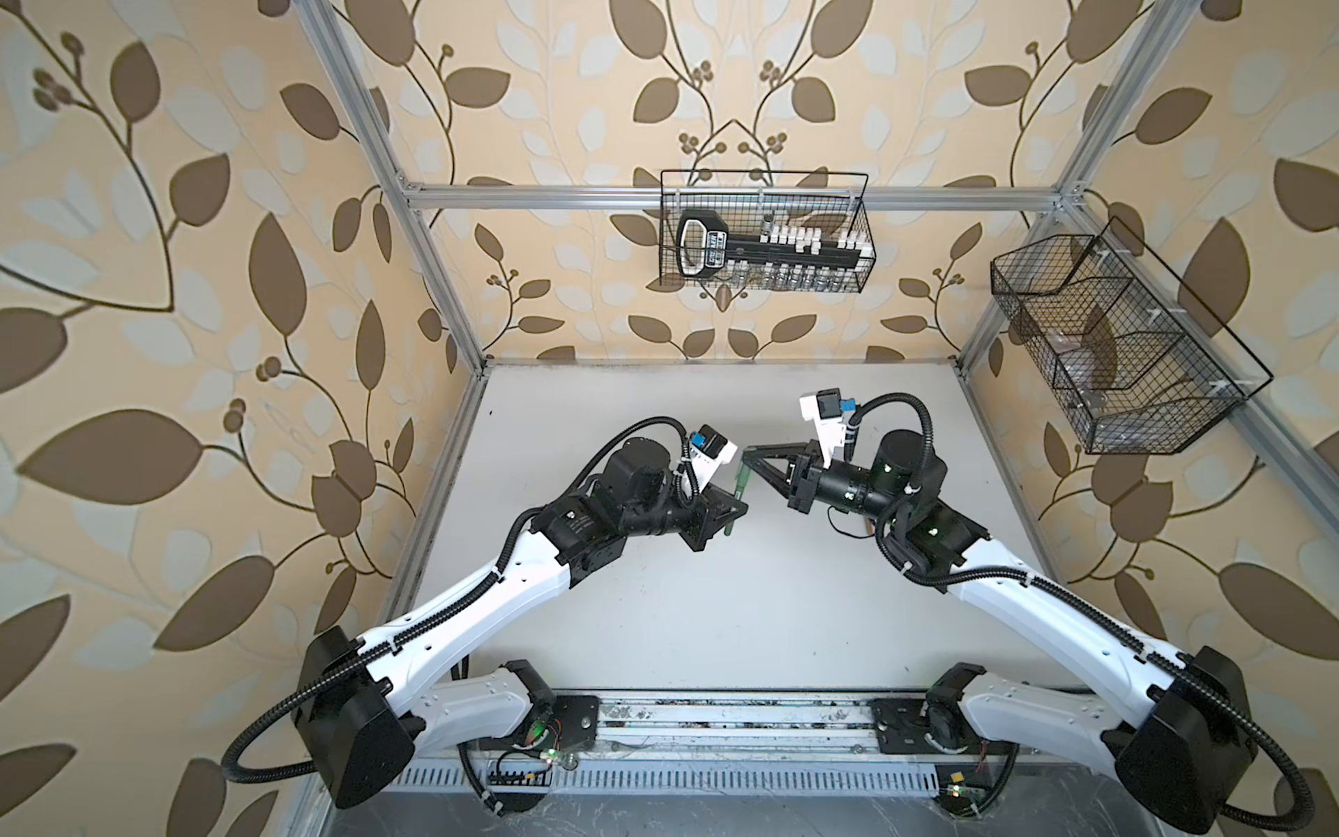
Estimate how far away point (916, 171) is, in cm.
90.9
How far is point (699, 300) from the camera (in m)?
1.12
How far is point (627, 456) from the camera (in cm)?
55.3
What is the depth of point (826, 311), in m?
1.15
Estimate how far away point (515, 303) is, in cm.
113.5
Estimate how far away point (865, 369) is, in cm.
124.0
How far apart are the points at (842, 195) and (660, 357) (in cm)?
53.9
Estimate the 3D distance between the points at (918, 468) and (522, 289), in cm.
88.8
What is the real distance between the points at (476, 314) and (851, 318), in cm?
85.1
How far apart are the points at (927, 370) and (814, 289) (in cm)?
46.7
